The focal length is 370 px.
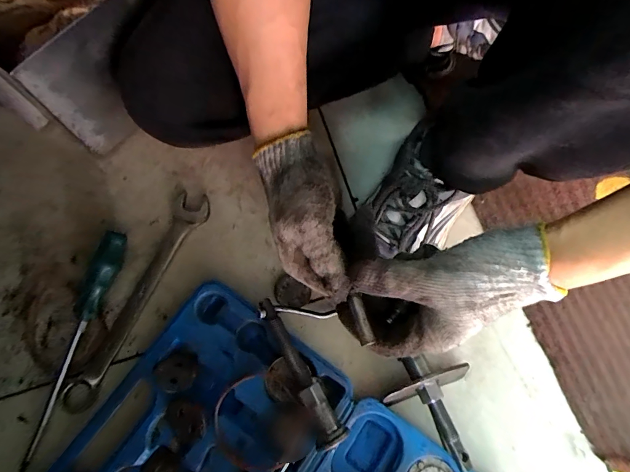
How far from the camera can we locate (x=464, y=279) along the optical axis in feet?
0.836

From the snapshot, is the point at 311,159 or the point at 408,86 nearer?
the point at 311,159

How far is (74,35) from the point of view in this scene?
0.340 m

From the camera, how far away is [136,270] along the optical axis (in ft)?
1.395

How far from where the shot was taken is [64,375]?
37.3 centimetres

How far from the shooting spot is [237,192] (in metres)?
0.461

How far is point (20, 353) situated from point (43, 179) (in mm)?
199

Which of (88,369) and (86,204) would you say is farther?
(86,204)

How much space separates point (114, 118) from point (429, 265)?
0.393m

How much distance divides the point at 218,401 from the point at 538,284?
295 millimetres

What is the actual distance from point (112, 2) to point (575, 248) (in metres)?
0.439

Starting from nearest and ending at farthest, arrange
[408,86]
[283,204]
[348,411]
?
[283,204]
[348,411]
[408,86]

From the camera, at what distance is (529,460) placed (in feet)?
1.270

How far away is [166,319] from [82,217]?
160 millimetres

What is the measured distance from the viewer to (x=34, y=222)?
436mm

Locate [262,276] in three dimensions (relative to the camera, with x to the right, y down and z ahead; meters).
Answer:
(-0.061, 0.047, 0.437)

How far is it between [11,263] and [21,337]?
8.5cm

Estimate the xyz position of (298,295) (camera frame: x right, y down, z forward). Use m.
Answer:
(-0.019, 0.067, 0.421)

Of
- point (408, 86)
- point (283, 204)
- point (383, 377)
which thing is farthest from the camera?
point (408, 86)

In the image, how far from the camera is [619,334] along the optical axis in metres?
0.416

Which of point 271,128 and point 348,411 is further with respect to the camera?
point 348,411

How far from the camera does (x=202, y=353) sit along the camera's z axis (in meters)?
0.386

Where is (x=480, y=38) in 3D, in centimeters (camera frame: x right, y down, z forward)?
(21.3, -25.4, 48.0)
